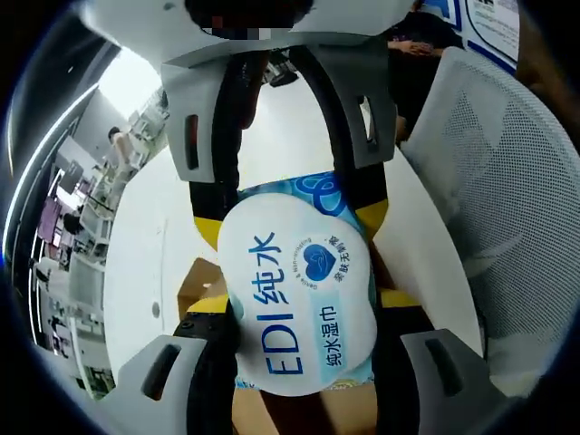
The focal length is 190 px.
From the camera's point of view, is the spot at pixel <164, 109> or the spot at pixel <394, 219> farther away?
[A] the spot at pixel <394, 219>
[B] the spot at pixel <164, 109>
B
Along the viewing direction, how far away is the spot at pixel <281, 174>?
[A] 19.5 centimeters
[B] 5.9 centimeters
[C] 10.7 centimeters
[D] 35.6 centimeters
D
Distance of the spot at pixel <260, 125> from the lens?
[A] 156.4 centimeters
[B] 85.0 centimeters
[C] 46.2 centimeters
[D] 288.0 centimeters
C
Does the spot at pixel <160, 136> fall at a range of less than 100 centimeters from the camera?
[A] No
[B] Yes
A
